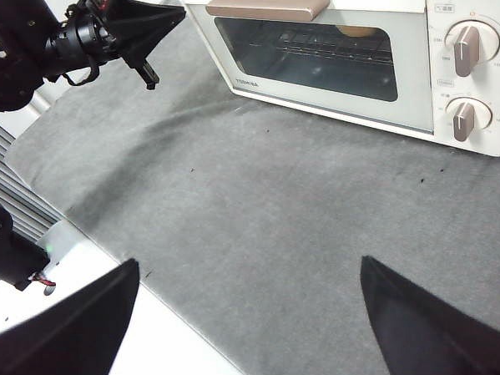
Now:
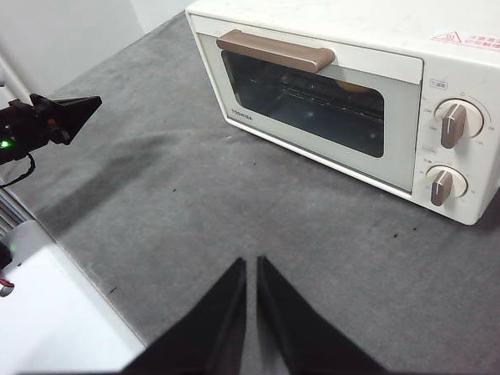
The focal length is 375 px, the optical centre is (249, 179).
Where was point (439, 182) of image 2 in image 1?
[460, 116]
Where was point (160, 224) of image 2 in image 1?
[183, 205]
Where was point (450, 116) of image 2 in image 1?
[461, 41]
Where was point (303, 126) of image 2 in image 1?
[312, 83]
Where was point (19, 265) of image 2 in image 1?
[57, 264]
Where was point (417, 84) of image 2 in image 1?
[422, 13]
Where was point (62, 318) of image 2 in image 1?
hidden
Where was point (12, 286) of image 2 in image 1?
[53, 284]
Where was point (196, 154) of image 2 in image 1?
[208, 131]
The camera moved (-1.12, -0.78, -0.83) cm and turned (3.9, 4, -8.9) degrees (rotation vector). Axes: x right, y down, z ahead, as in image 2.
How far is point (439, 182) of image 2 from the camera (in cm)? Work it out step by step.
Same point in image 1: (460, 116)
Lens distortion: small
With the camera's turn undone = (460, 116) rotated by (-3.9, -4, 8.9) degrees = (431, 174)
Shift in x = 431 - 439 = -8 px, too small to triangulate
Depth: about 33.5 cm
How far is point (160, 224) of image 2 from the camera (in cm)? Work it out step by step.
Same point in image 1: (183, 205)
Lens distortion: small
With the camera's turn undone = (183, 205) rotated by (-3.9, -4, 8.9) degrees = (150, 218)
Shift in x = 150 - 160 = -10 px
Pixels from centre = 150 - 249 = -99 px
Depth = (focal length * move right - pixels from centre * move ahead) / shift = (375 * (-1.12) - (-99) * (-0.83)) / (-10) = (-420 - 82.17) / (-10) = -502.17 / (-10) = 50.2 cm
